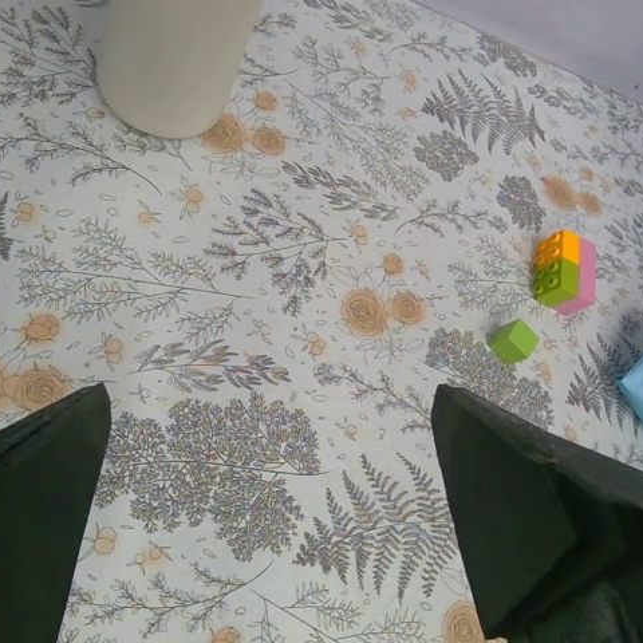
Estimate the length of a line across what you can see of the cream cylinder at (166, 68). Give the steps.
Actual size ≈ 9.6 cm
Edge pixels: (98, 68), (237, 68)
Size in the image = 237 - 98 = 139 px
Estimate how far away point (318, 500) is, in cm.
38.8
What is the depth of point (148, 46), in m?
0.354
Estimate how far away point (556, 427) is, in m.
0.484
